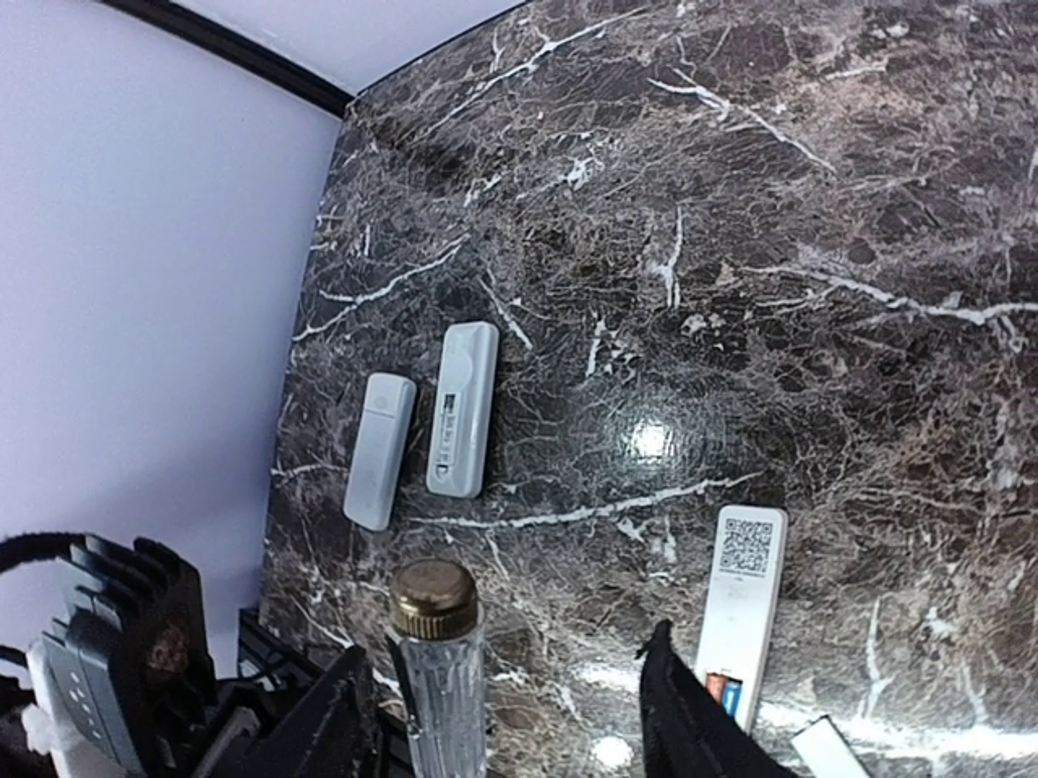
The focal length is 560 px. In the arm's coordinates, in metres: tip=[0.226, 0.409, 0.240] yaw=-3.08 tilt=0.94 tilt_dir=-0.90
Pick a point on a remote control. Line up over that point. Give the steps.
Remote control: pixel (751, 534)
Spot straight below the gripper: (505, 671)
Error right in the picture ≈ -0.004 m
Error up in the picture ≈ 0.023 m
Picture right, in the arm's axes = (cos(yaw), sin(yaw)) = (cos(-3.08), sin(-3.08)) = (-0.998, -0.062)
Picture up, in the arm's axes = (-sin(yaw), cos(yaw)) = (0.062, -0.998)
Move = error right * picture right + error up * picture up = -0.004 * (-0.998, -0.062) + 0.023 * (0.062, -0.998) = (0.005, -0.023) m
Goal = tip + move = (0.226, 0.409) + (0.005, -0.023) = (0.231, 0.386) m
Distance to move = sqrt(0.005^2 + (-0.023)^2) = 0.024 m
Lined up already (within 0.02 m)? 0.024 >= 0.02, so no
